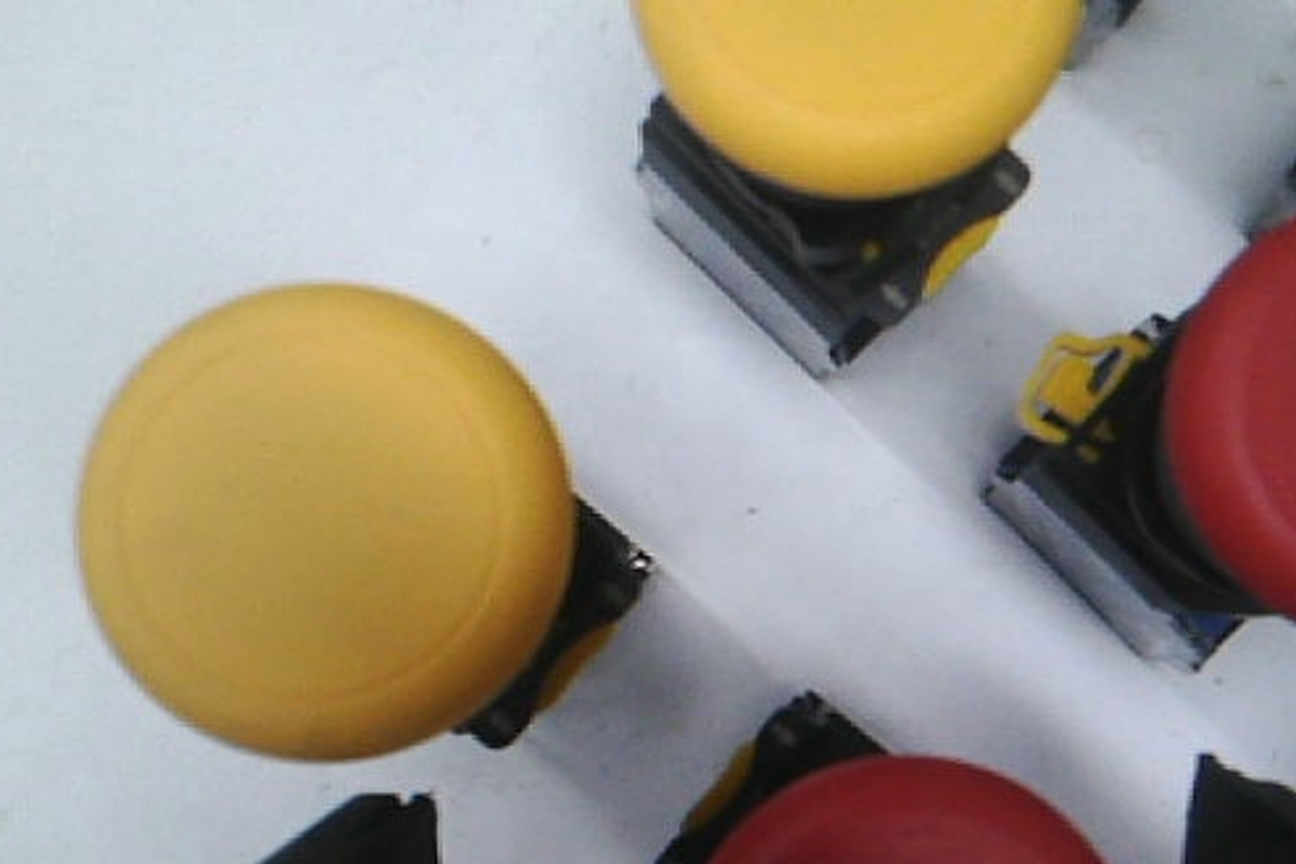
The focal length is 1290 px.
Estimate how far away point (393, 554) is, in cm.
10.1
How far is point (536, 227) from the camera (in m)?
0.178
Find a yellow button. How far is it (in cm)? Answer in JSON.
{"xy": [325, 520], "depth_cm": 10.0}
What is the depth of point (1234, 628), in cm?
16.5
